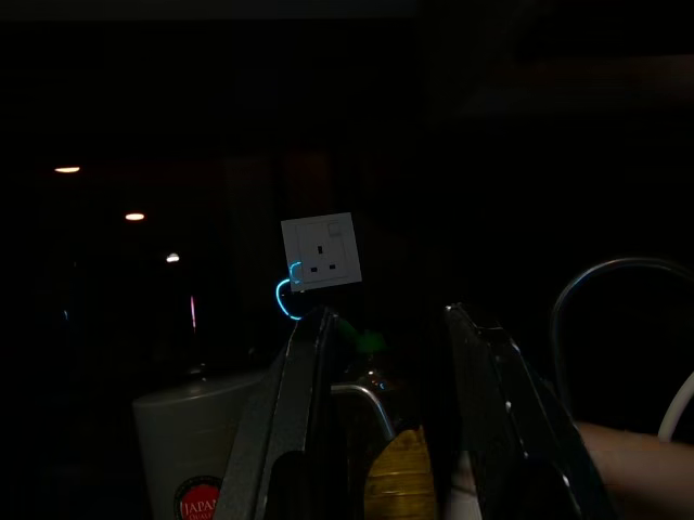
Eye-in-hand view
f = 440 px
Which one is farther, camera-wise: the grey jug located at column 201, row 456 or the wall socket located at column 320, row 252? The wall socket
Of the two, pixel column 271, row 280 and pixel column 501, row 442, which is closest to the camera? Pixel column 501, row 442
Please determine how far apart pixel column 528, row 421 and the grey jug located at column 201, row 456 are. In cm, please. 33.5 cm
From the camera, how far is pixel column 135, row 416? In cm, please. 36.4 cm
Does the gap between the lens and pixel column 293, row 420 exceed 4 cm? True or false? True
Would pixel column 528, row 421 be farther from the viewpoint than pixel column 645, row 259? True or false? False
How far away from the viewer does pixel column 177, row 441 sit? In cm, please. 34.2 cm
